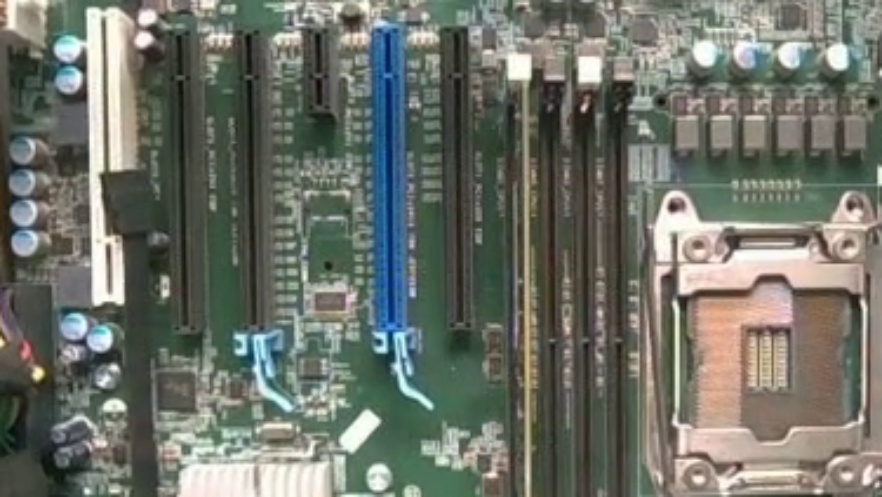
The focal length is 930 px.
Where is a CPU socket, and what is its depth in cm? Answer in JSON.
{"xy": [765, 323], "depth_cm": 28.9}
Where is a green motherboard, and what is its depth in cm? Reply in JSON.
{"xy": [457, 491], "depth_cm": 29.1}
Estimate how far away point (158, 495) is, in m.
0.286
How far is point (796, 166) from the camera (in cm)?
29.0
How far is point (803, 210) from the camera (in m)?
0.291
